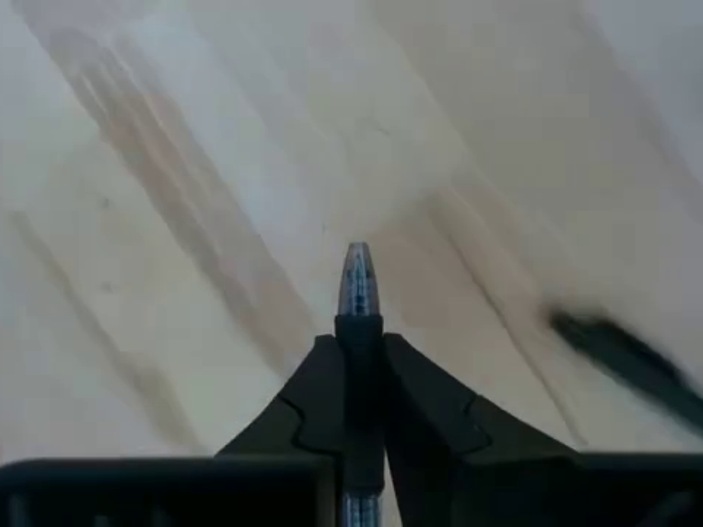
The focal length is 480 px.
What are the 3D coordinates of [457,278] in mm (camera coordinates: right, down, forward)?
(29, 4, 135)

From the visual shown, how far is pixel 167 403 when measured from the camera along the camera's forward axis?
0.476ft

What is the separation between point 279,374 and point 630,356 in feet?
0.328

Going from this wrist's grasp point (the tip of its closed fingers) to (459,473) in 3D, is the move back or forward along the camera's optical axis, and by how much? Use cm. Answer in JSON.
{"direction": "back", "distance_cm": 5.1}

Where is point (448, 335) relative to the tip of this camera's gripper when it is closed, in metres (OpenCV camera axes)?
(0.027, 0.000, 0.029)

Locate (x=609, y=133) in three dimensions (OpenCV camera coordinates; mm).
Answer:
(66, -33, 128)

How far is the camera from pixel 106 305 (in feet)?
0.458

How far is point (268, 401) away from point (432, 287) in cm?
6.1

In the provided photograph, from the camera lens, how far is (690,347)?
137 mm

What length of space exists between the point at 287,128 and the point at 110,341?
85 mm

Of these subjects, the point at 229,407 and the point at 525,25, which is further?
the point at 229,407

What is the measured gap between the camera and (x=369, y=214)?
0.435 ft

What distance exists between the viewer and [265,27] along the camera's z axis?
0.125 meters

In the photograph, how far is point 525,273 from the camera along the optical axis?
0.135 metres

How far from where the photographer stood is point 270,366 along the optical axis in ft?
0.465

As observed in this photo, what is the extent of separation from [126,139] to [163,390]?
0.252ft

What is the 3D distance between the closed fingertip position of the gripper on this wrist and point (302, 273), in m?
0.035

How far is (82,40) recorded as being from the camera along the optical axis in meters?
0.126

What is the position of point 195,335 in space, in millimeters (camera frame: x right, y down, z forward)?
(-48, 22, 141)

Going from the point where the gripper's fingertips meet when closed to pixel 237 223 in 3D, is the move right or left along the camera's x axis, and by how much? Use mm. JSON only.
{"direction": "left", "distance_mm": 33}

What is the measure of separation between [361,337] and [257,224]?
0.053m

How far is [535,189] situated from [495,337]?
0.042 meters

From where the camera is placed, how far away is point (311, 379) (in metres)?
0.082

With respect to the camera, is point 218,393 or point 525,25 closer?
point 525,25
